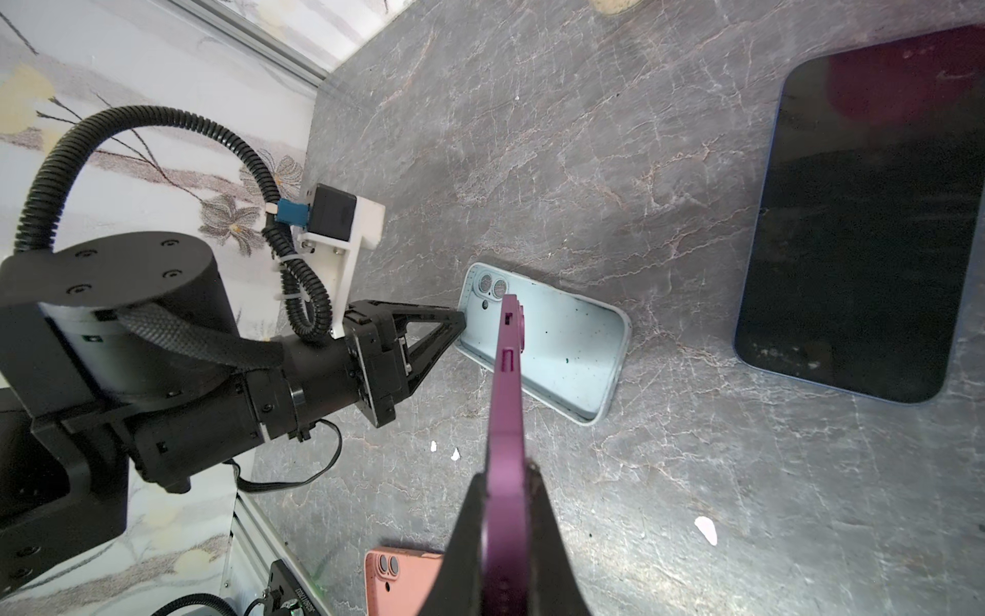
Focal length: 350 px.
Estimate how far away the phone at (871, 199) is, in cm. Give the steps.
Physical span ≈ 14.7 cm
Endpoints: (835, 387), (902, 39)
Span in pixels = sqrt((902 - 835)^2 + (387 - 39)^2) = 354 px
Depth = focal length * physical span / span in pixels = 350 * 14.7 / 354 = 14.5 cm
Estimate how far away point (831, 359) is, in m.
0.15
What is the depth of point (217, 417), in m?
0.19
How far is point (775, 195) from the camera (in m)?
0.17
